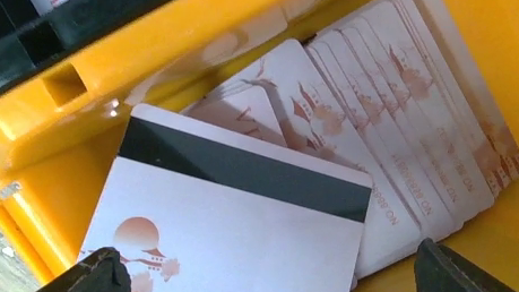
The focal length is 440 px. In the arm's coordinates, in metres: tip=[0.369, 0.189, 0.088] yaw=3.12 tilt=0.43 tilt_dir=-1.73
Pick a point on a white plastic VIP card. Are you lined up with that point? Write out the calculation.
White plastic VIP card: at (435, 14)
Spot straight below the gripper: (263, 218)
Error right in the image: about 0.064 m
Error up in the image: about 0.068 m
Image right, in the arm's axes = (cos(yaw), sin(yaw)) = (cos(3.12), sin(3.12)) = (-1.000, 0.022)
Image up, in the arm's axes = (-sin(yaw), cos(yaw)) = (-0.022, -1.000)
Move = error right * image right + error up * image up = 0.064 * (-1.000, 0.022) + 0.068 * (-0.022, -1.000) = (-0.065, -0.067) m
Target = tip + move = (0.369, 0.189) + (-0.065, -0.067) = (0.304, 0.122) m
Length of the move = sqrt((-0.065)^2 + (-0.067)^2) = 0.093 m
Lined up (within 0.02 m)? 0.093 >= 0.02, so no
